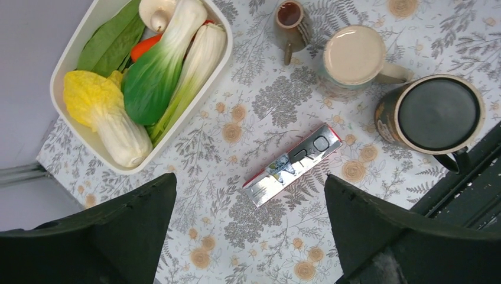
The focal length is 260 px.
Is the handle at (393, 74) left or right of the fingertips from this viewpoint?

right

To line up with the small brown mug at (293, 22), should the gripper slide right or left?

right

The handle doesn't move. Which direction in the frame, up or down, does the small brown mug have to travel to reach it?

down

